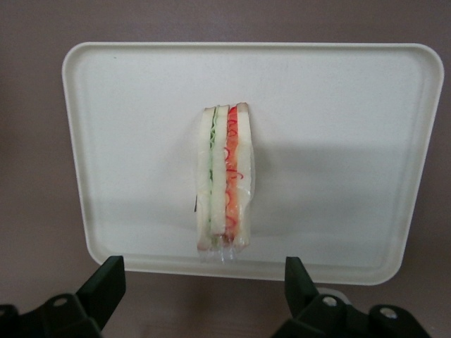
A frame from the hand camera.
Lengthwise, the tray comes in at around 38.5 cm.
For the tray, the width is 27.0 cm.
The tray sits 29.1 cm from the camera.
